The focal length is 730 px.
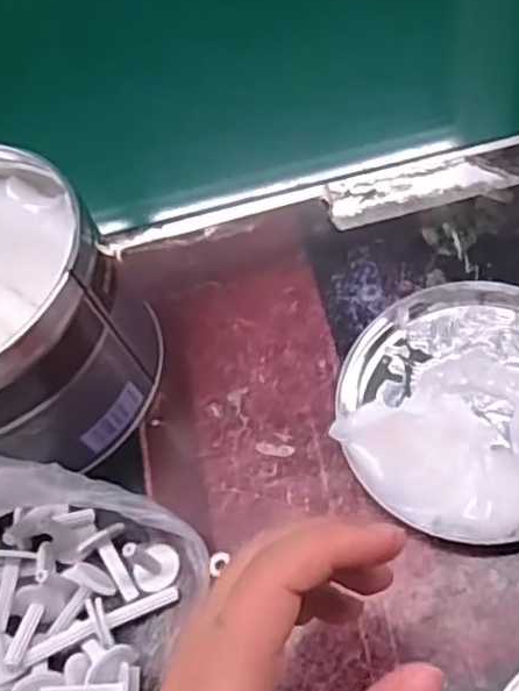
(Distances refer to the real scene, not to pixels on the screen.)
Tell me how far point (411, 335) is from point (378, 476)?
0.267 ft

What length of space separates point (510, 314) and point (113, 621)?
0.753 ft

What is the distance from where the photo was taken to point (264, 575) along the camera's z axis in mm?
208

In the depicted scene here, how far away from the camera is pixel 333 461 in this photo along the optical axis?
1.123 feet

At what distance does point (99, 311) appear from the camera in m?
0.324

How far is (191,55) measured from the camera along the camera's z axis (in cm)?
84.6

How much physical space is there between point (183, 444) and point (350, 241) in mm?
143

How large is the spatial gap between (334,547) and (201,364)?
0.610 ft

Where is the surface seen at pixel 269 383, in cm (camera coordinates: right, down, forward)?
(0.7, 1.8, 37.0)

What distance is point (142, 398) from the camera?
0.370 m

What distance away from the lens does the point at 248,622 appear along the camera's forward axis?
0.206 metres

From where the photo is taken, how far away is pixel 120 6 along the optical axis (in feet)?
2.551

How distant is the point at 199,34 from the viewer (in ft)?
2.726

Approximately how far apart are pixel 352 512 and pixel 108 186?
27.38 inches

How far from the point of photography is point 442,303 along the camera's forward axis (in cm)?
36.8

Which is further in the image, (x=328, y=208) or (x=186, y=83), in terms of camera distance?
(x=186, y=83)

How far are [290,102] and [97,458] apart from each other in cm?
69.1

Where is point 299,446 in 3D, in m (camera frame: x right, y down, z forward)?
(0.021, 0.047, 0.350)

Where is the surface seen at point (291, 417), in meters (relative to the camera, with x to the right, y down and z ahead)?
(0.017, 0.034, 0.359)
